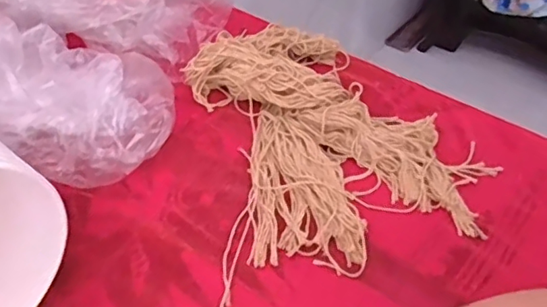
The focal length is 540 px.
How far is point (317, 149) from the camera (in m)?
0.508
